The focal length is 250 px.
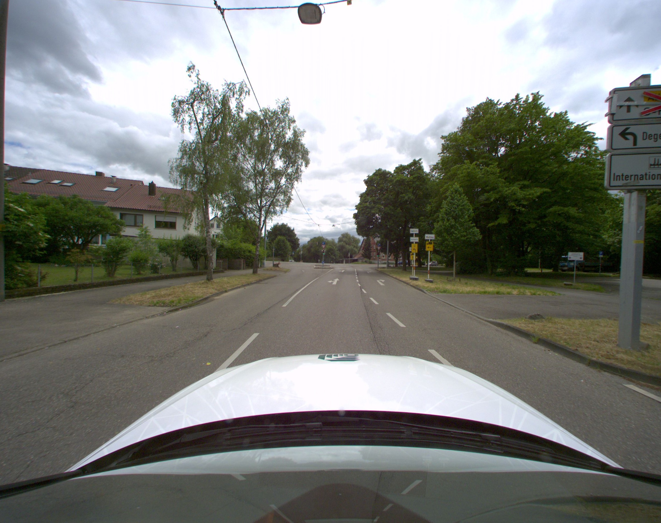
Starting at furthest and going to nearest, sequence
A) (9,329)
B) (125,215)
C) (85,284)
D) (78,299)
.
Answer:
(125,215) → (85,284) → (78,299) → (9,329)

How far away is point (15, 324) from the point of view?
18.4ft

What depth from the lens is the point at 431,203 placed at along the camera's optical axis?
29.9 meters

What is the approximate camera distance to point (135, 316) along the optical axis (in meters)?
6.82

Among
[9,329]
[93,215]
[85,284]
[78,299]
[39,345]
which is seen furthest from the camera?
[93,215]

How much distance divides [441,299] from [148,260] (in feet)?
52.6

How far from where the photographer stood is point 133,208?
25.3m

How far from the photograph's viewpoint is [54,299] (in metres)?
8.22

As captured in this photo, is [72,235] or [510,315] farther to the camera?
[72,235]

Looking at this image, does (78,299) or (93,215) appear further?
(93,215)

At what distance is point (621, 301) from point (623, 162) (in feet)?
31.6

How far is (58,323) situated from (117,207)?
25.2 m

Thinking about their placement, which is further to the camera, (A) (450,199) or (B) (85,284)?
(A) (450,199)

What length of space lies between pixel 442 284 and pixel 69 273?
19823 millimetres

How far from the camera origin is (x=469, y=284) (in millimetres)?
14633

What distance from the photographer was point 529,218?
62.7 ft

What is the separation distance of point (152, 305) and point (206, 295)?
2.07 meters

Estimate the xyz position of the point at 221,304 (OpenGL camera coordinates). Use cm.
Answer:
(-406, -156, -882)

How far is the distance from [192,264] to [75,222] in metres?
6.85

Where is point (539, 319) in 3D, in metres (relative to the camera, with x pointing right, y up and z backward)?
(4.99, -1.43, -6.02)

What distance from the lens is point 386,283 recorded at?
16514mm

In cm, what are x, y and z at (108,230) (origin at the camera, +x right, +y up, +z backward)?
(-1528, 198, -1666)

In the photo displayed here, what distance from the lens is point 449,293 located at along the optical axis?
11607 millimetres
